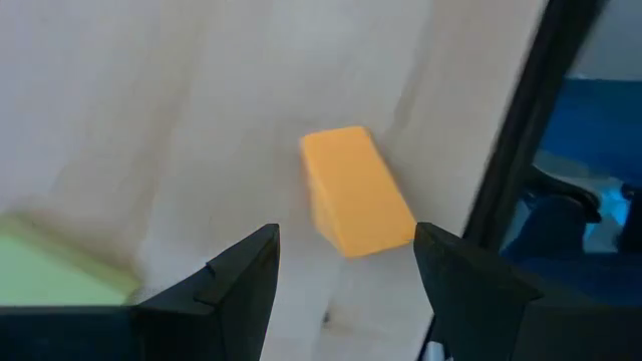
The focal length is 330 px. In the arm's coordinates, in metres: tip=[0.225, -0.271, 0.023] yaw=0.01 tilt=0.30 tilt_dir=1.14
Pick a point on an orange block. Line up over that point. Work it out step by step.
Orange block: at (356, 191)
Going straight down, the gripper lands at: (350, 236)
Error right in the picture: about 0.004 m
Error up in the picture: about 0.015 m
Picture right, in the arm's axes = (cos(yaw), sin(yaw)) = (cos(0.01), sin(0.01)) = (1.000, 0.010)
Picture up, in the arm's axes = (-sin(yaw), cos(yaw)) = (-0.010, 1.000)
Move = error right * picture right + error up * picture up = 0.004 * (1.000, 0.010) + 0.015 * (-0.010, 1.000) = (0.004, 0.015) m
Goal = tip + move = (0.225, -0.271) + (0.004, 0.015) = (0.229, -0.256) m
Distance to move = sqrt(0.004^2 + 0.015^2) = 0.016 m
Lined up to begin with (within 0.02 m)? 0.016 < 0.02, so yes
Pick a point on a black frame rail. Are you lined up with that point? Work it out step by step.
Black frame rail: at (523, 150)
Going straight down, the gripper lands at: (350, 236)
Error right in the picture: about 0.091 m
Error up in the picture: about 0.030 m
Picture right, in the arm's axes = (cos(yaw), sin(yaw)) = (cos(0.01), sin(0.01)) = (1.000, 0.010)
Picture up, in the arm's axes = (-sin(yaw), cos(yaw)) = (-0.010, 1.000)
Move = error right * picture right + error up * picture up = 0.091 * (1.000, 0.010) + 0.030 * (-0.010, 1.000) = (0.091, 0.031) m
Goal = tip + move = (0.225, -0.271) + (0.091, 0.031) = (0.316, -0.240) m
Distance to move = sqrt(0.091^2 + 0.031^2) = 0.096 m
Lined up (within 0.02 m)? 0.096 >= 0.02, so no
